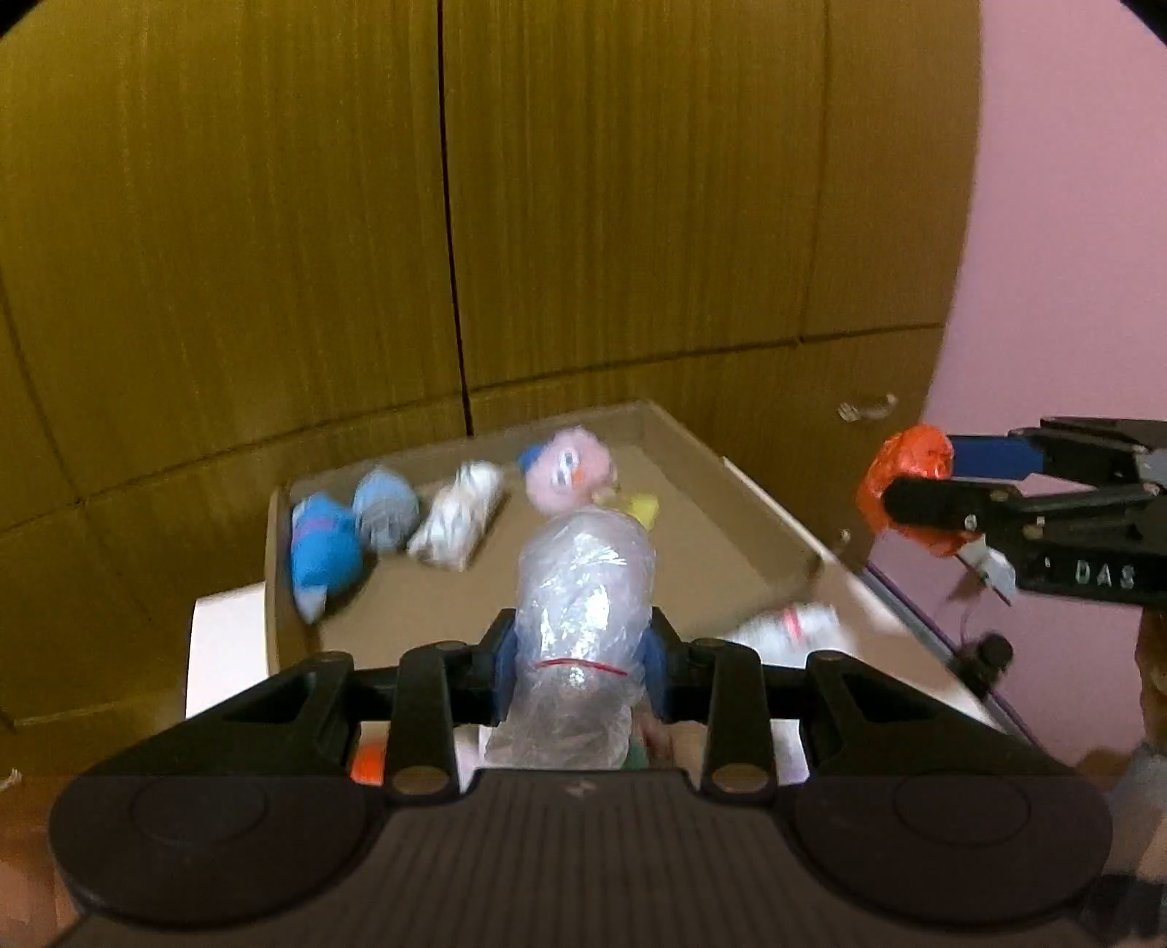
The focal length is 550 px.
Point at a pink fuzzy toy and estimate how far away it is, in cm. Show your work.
Location: (573, 469)
Endpoints: (525, 484), (610, 455)
Apparent size = sqrt((610 - 525)^2 + (484 - 455)^2) = 90 px
True size ≈ 6.3 cm
Distance from the camera = focal length * true size / apparent size = 550 * 6.3 / 90 = 38.5 cm
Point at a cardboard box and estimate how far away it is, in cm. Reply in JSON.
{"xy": [727, 554], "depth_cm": 34.6}
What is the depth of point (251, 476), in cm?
35.6
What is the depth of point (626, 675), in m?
0.120
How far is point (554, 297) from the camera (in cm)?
36.7
